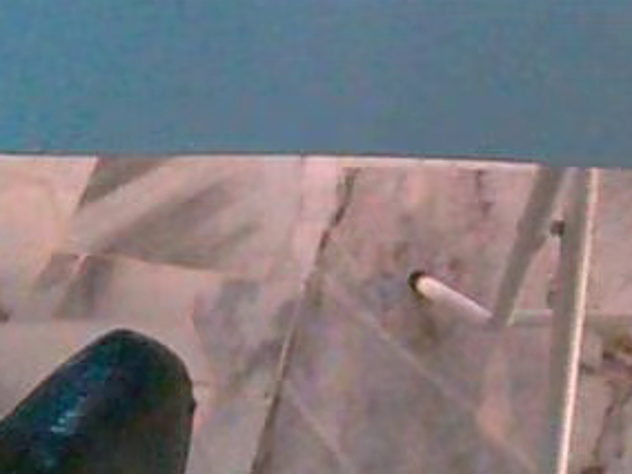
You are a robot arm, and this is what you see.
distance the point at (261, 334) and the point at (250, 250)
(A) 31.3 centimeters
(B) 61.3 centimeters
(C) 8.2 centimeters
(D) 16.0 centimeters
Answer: D
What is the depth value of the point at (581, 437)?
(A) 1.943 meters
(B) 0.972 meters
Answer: B
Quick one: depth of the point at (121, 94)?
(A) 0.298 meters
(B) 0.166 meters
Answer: B
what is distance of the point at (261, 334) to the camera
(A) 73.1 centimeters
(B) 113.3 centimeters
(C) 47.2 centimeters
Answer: B
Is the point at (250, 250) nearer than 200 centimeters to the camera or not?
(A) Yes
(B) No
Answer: A
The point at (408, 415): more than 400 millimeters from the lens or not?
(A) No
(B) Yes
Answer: B
